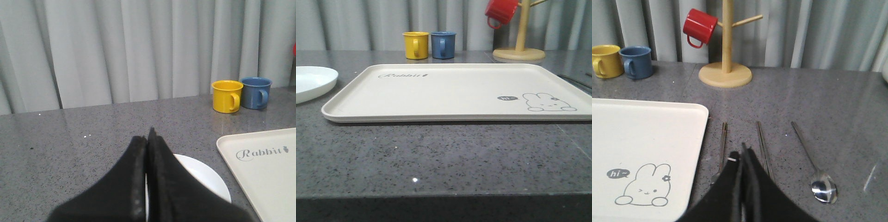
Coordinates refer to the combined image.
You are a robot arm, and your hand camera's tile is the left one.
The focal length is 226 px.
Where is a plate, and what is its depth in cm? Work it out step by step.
Location: (203, 177)
Opposite edges: (180, 154), (230, 194)
Apparent size = √((230 - 180)² + (194 - 154)²) = 64 px
True size ≈ 10.9 cm
Distance = focal length · true size / apparent size = 226 · 10.9 / 64 = 38.5 cm
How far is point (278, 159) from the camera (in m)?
0.411
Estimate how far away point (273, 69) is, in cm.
71.6
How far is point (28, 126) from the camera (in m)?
0.621
